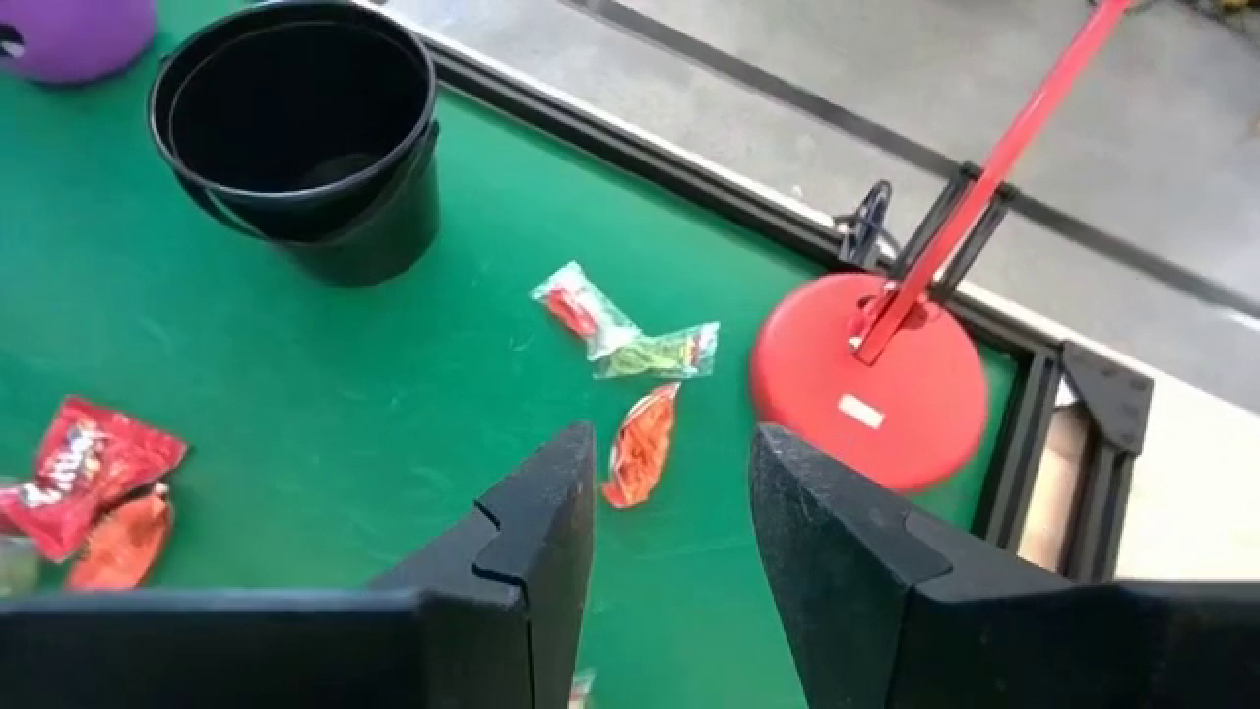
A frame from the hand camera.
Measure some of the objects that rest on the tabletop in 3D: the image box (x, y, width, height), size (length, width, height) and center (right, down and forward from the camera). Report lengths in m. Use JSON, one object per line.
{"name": "green wrapped candy", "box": [595, 323, 124, 57], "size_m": [0.073, 0.033, 0.018], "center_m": [0.017, -0.001, 0.408]}

